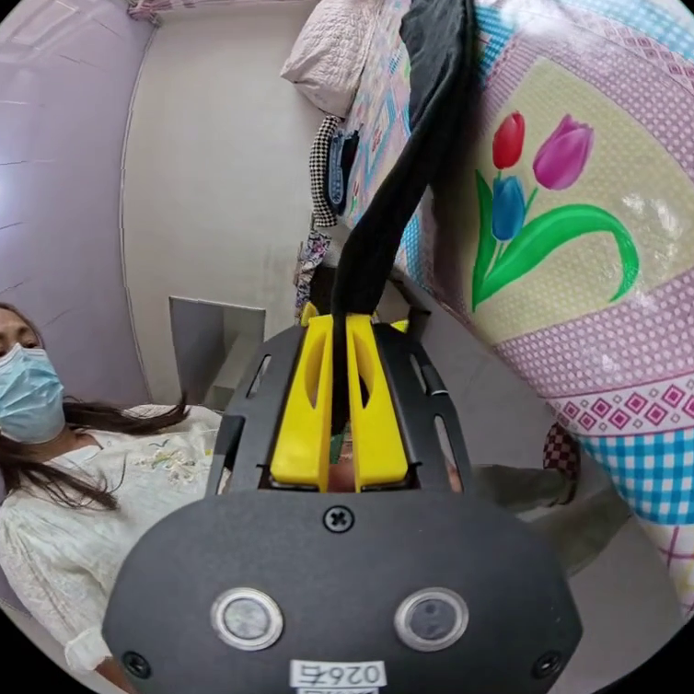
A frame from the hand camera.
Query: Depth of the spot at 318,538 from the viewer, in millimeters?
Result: 45 millimeters
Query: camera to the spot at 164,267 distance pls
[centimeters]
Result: 180.0 centimeters
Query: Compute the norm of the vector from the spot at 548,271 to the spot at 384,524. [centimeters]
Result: 15.4 centimeters
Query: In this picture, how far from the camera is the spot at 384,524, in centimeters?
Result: 4.8 centimeters
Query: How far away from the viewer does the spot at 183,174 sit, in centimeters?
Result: 140.5 centimeters
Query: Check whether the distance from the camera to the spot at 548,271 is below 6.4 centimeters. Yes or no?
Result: No
